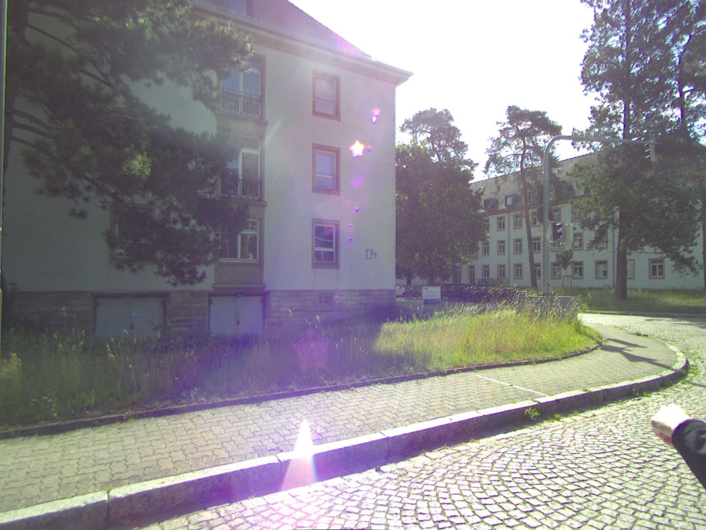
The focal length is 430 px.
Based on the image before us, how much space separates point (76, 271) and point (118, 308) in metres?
1.97

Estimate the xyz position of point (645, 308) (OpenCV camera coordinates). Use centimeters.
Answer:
(1527, 216, 2309)

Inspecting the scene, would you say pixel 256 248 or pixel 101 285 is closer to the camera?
pixel 101 285

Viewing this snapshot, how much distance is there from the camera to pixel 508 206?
64583mm

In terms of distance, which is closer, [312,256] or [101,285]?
[101,285]

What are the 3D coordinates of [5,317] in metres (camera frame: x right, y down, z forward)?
(-11.49, 1.67, 14.03)

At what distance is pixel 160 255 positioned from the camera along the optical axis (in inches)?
471

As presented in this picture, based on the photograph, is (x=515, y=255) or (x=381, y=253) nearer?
(x=381, y=253)

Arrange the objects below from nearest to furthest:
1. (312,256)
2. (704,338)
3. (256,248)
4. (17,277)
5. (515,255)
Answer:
(704,338)
(17,277)
(256,248)
(312,256)
(515,255)

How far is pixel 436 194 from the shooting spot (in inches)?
1335

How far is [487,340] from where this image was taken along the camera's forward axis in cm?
855

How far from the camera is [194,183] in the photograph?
9.26m

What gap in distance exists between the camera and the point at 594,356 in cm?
845

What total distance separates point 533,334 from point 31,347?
9639 millimetres

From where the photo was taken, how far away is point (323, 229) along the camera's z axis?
24326 mm

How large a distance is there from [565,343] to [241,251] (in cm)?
1653

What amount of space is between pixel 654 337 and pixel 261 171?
50.6 feet

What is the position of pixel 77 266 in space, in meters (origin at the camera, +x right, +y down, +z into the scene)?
(-9.95, 0.06, 15.44)

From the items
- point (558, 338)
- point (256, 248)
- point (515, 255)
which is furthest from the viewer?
point (515, 255)

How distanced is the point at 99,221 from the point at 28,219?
2.16m

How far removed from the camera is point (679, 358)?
8730 millimetres

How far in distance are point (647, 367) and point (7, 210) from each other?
18.3m

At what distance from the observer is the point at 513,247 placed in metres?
64.5
